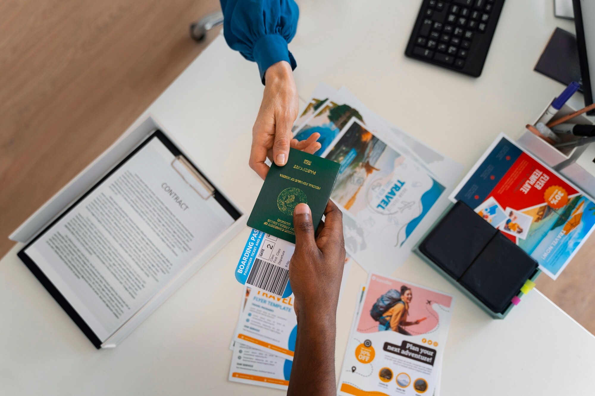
Please estimate how far the blue cuff at 271,53 lies from the clipboard at 177,279. I need it in inches. A rough figure will do. About 16 inches
What depth does the camera see the blue cuff at 271,53 at, in inches? A rough figure will do. About 27 inches
How far is the clipboard at 177,279 from where the picture was taken, in inches? A rough figure will do. About 25 inches
What distance separates the pen at 558,102 from the camera, in inches? A rough figure will do. About 25 inches
Determine the distance from the pen at 558,102 to the black clipboard clip at 192,177. I need it in inches. A rough figure will do. About 24 inches
Estimate how far the spot at pixel 394,177 lies from the spot at pixel 85,287 in the physical scene. I need it in inches. A rough figure will do. About 22 inches
